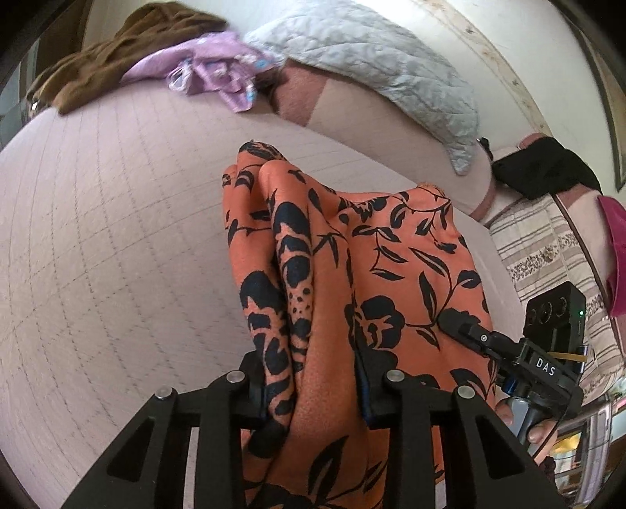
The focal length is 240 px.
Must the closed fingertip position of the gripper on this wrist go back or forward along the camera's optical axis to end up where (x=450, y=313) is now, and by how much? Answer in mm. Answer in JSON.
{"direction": "forward", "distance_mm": 29}

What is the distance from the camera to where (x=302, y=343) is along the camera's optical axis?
0.088 m

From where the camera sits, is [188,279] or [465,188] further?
[465,188]

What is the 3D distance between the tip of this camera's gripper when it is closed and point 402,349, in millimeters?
58

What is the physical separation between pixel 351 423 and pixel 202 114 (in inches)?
17.44

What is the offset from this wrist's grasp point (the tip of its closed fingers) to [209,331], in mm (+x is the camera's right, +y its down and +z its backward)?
(-81, 14, -43)

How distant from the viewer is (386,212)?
0.197m

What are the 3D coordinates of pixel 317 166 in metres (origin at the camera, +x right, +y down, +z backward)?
(0.009, -0.168, -0.371)

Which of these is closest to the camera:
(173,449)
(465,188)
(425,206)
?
(173,449)

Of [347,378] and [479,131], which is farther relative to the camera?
[479,131]

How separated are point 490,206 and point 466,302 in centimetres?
78.4

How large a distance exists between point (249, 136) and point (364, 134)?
0.965 ft

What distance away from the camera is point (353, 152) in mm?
487

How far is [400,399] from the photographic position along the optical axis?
0.070m

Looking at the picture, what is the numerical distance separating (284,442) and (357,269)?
115 millimetres

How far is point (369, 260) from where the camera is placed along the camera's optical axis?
0.547ft

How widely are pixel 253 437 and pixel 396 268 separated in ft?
0.471

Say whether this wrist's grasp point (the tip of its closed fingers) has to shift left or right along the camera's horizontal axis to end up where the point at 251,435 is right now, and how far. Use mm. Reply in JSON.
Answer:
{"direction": "left", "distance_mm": 22}

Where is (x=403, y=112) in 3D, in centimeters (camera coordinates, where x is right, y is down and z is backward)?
(21.4, -36.6, -44.3)

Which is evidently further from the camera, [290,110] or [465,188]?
[465,188]

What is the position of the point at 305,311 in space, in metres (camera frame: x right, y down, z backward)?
(-0.003, 0.016, -0.092)

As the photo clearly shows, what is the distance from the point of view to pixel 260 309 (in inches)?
3.70

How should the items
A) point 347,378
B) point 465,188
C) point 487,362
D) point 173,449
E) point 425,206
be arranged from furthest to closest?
1. point 465,188
2. point 425,206
3. point 487,362
4. point 347,378
5. point 173,449

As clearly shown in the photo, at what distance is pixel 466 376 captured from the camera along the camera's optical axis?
136mm

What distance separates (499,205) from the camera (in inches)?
26.68

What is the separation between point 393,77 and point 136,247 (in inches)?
20.52

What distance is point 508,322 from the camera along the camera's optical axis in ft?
1.465
